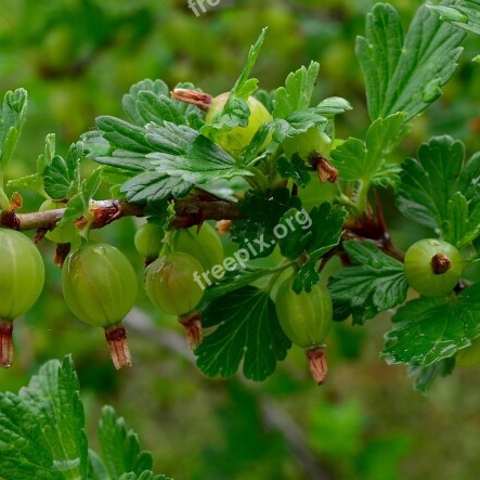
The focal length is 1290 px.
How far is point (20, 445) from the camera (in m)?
0.252
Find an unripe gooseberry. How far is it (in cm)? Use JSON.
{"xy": [1, 283], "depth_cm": 22.7}
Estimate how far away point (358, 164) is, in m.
0.246
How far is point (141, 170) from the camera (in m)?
0.238
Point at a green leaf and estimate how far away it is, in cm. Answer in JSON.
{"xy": [40, 431], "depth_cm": 25.4}
